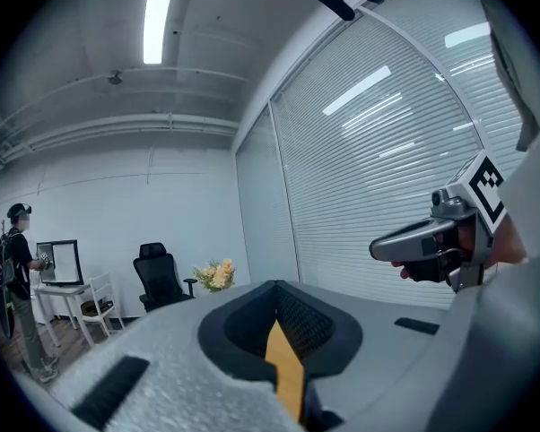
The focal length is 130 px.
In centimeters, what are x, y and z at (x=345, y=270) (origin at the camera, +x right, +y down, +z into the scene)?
(42.6, 30.8, 67.2)

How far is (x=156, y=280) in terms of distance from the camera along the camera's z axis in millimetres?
1272

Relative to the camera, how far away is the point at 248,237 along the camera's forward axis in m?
1.797

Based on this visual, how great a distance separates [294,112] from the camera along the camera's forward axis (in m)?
0.896

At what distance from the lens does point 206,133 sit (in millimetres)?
2114

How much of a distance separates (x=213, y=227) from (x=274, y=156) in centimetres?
138.8

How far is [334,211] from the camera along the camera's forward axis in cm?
72.7

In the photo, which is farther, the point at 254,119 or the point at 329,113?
the point at 254,119

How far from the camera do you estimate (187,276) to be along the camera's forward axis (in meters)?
1.686

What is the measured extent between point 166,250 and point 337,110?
2.364m

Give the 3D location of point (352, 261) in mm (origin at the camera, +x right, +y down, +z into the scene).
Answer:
(442, 247, 643)

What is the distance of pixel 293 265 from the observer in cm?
103.3

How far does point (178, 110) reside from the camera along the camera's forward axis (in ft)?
5.740

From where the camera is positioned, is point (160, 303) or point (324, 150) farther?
point (160, 303)

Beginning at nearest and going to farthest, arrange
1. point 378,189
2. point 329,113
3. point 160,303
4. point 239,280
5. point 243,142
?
point 378,189, point 329,113, point 160,303, point 243,142, point 239,280

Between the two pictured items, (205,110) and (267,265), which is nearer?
(267,265)

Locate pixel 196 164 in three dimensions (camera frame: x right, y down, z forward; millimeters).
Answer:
(-1188, -835, 1970)

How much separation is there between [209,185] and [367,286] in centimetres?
223.0

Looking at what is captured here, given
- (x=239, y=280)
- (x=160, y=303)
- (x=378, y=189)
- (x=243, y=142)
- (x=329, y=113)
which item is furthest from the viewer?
(x=239, y=280)

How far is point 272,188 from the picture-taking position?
122.5 centimetres

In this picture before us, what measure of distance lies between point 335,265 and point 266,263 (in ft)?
2.789

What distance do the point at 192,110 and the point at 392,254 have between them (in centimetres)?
301.8

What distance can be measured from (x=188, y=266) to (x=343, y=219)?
79.01 inches
